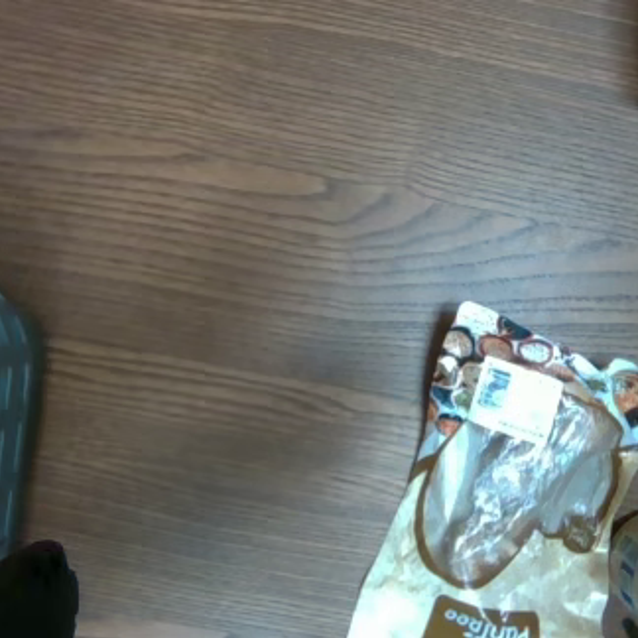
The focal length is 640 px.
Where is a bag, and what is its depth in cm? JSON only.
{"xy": [483, 597], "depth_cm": 37.3}
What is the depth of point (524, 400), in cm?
36.7
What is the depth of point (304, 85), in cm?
38.3
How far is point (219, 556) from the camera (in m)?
0.39
